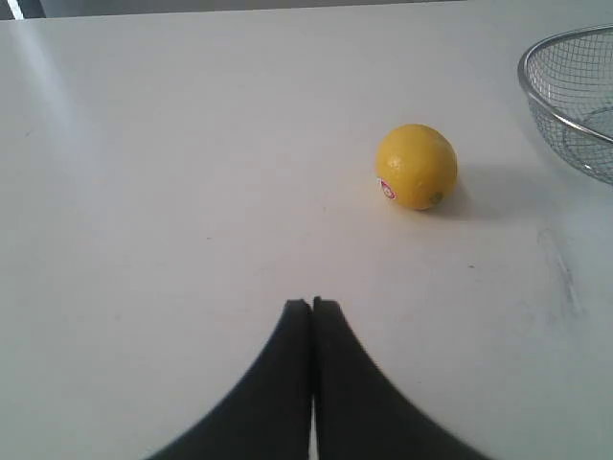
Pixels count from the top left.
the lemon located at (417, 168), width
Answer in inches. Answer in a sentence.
The width of the lemon located at (417, 168) is 2.1 in.

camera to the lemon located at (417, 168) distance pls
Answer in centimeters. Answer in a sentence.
From the viewpoint of this photo, the lemon located at (417, 168) is 30.8 cm away.

